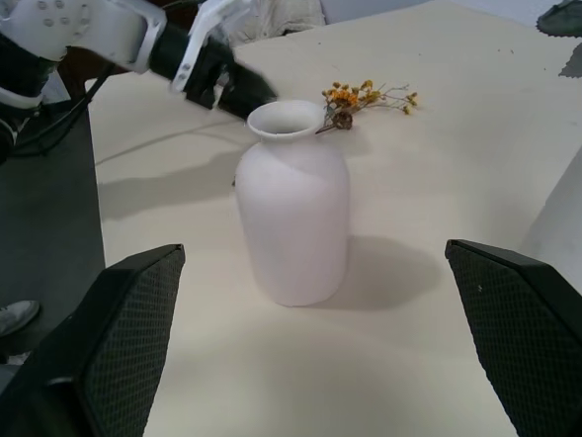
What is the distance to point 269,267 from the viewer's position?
27.1 cm

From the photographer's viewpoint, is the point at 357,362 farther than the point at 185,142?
No

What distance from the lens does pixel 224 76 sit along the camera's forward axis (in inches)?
13.53

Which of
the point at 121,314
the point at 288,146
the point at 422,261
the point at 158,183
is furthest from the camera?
the point at 158,183

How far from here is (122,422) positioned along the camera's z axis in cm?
6.4

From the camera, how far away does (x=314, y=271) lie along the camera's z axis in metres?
0.26

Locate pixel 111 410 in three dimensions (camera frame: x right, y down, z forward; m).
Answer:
(-0.028, 0.030, 0.060)

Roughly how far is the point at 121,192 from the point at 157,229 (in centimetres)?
8.6

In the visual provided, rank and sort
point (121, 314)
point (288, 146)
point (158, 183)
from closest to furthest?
point (121, 314) < point (288, 146) < point (158, 183)

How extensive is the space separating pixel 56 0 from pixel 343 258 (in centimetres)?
28.0

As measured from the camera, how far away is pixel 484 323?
8.4cm

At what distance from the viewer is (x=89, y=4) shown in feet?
0.96

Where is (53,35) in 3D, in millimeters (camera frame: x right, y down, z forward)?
(-181, -140, 292)

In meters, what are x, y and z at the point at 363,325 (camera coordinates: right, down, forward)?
(0.051, 0.076, 0.277)

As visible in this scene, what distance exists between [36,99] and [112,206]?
4.80 inches

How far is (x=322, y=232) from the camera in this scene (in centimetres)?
24.7

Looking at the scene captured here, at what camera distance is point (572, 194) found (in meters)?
0.20

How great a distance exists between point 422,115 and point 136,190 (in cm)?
34.9

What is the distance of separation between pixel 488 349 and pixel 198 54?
1.037ft

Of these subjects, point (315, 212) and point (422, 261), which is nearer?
point (315, 212)

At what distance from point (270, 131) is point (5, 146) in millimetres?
239

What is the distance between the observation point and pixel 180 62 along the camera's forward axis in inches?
12.91
